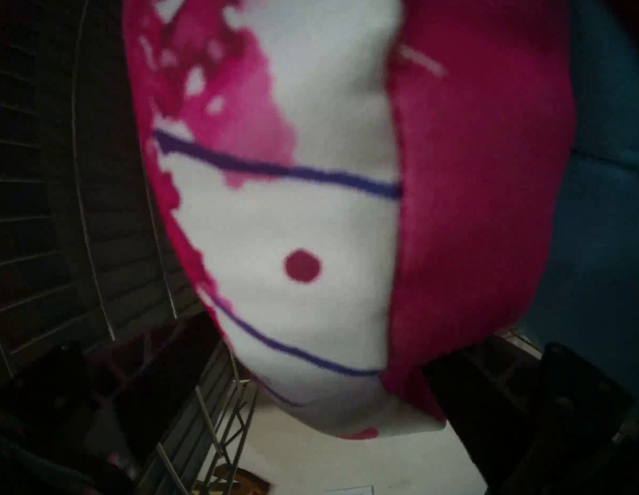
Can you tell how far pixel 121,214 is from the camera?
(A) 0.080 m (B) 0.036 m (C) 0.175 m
(C) 0.175 m
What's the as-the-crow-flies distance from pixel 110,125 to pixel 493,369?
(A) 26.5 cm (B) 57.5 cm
(A) 26.5 cm
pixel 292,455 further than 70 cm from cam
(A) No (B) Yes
(A) No
